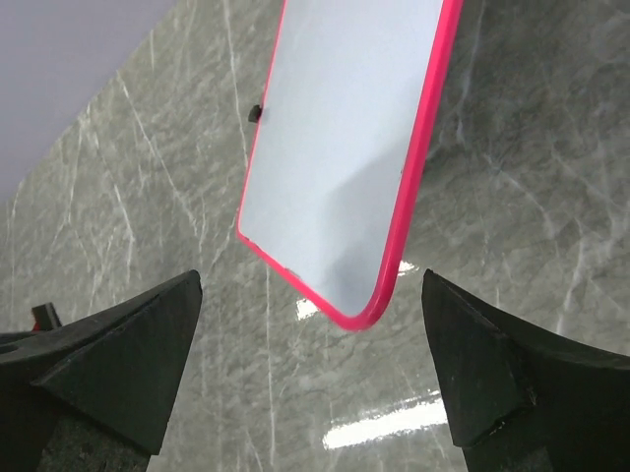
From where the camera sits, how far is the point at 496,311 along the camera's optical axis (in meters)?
0.102

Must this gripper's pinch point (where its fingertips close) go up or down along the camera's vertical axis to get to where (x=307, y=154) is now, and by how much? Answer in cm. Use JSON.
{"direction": "up", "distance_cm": 6.8}

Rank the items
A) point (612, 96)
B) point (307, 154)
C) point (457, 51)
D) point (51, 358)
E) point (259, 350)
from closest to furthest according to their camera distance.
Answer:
point (51, 358), point (307, 154), point (612, 96), point (457, 51), point (259, 350)

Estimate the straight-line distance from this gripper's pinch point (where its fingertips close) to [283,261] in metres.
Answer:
0.101

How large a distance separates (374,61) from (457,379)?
5.53 inches

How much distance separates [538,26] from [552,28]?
0.034 ft

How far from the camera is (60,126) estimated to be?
0.670 m

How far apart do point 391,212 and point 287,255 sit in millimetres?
110

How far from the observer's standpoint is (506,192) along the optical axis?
0.309 m

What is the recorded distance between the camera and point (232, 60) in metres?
0.471

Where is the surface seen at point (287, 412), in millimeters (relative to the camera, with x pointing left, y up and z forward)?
(37, -190, 409)

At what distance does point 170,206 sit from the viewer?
1.704ft

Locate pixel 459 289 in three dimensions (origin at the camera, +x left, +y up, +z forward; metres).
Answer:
(-0.043, -0.018, 0.122)

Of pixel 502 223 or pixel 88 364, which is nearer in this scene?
pixel 88 364

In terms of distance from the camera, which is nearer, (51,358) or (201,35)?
(51,358)

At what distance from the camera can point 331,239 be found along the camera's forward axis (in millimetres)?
188

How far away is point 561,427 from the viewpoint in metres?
0.062

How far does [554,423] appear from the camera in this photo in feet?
0.207

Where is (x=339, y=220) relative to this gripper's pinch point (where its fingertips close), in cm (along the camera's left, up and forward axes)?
(-1.3, 2.5, 3.4)

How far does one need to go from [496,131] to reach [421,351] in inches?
7.77

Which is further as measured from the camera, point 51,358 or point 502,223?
point 502,223

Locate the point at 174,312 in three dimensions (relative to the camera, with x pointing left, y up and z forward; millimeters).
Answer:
(48, -25, 124)

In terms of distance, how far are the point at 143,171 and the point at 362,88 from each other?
1.513 ft

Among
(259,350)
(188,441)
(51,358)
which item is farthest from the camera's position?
(188,441)

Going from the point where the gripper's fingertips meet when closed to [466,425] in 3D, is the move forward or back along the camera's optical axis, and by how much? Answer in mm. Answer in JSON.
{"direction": "back", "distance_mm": 47}

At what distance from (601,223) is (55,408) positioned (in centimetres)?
32.7

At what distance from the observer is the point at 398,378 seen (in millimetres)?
349
